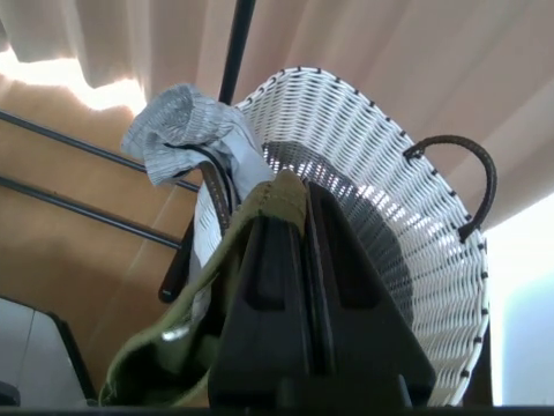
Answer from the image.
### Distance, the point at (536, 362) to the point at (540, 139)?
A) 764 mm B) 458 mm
B)

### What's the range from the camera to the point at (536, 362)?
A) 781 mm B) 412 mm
A)

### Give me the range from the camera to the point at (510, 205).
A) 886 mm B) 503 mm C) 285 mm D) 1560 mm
A)

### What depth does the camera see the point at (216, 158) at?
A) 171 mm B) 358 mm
B)

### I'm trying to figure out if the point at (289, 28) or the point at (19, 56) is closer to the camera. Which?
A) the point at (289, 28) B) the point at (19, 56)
A)

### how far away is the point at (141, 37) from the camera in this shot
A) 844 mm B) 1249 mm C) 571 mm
A)

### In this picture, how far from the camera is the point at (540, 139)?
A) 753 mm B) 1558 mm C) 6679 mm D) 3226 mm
A)

